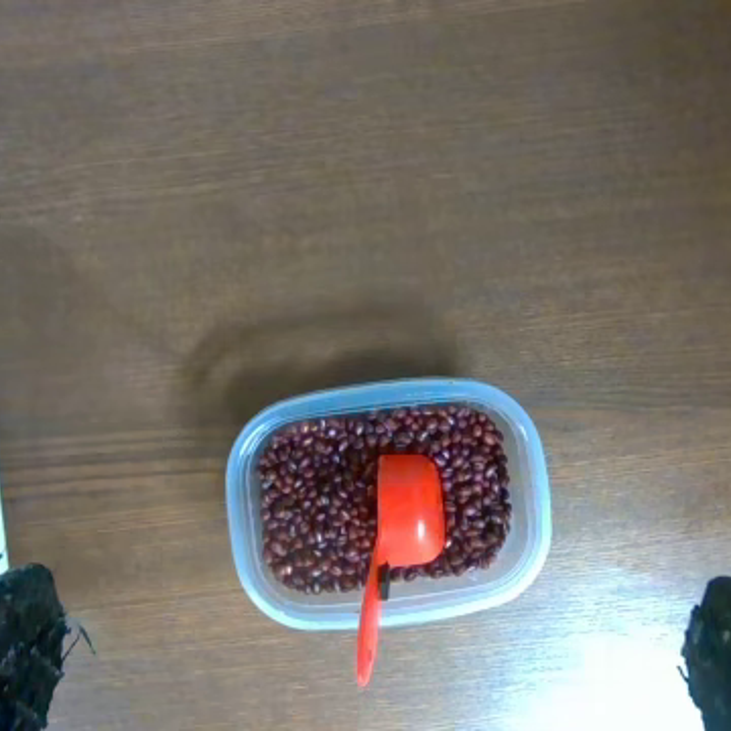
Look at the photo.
fingertip approach distance the scoop at (411, 494): 8.0 in
fingertip approach distance the container at (427, 600): 7.2 in
the container at (427, 600) L-R distance from jaws: right: 0.8 in
sideways move to the scoop at (411, 494): right: 0.5 in
